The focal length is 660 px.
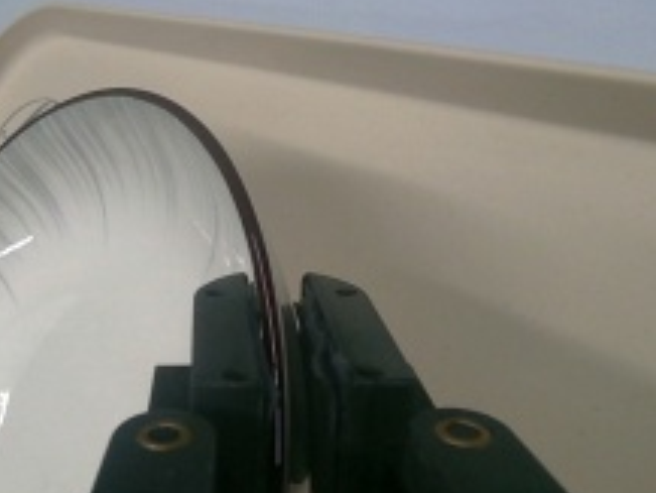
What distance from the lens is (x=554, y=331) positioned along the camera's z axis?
0.134 m

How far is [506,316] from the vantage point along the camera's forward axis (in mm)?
139

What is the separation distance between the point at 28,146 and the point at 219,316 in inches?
4.74

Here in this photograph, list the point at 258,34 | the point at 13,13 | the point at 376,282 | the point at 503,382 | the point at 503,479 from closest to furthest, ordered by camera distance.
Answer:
the point at 503,479
the point at 503,382
the point at 376,282
the point at 258,34
the point at 13,13

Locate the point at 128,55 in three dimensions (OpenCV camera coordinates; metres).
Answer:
(-0.073, -0.070, 0.237)

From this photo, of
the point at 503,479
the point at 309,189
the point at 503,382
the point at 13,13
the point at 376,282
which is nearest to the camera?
the point at 503,479

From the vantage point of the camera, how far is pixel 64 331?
0.607 ft

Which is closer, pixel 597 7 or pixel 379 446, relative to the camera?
pixel 379 446

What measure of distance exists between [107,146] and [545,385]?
118 millimetres

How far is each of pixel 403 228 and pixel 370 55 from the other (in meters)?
0.047

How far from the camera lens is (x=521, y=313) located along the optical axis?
138 mm

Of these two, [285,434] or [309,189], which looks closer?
[285,434]

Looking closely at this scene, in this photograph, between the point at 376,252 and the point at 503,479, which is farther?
the point at 376,252

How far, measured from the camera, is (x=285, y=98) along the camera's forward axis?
192 mm

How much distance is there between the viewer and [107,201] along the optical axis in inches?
6.98

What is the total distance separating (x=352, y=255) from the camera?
16.0cm

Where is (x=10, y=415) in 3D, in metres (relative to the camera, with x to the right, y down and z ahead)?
(-0.095, 0.050, 0.181)

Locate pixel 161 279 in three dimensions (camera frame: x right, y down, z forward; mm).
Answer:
(-45, 9, 173)

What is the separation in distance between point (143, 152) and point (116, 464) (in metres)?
0.112

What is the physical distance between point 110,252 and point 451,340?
3.86 inches

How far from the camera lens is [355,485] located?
7.8 centimetres

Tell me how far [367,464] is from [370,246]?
0.085m

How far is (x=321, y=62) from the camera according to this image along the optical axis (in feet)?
0.606
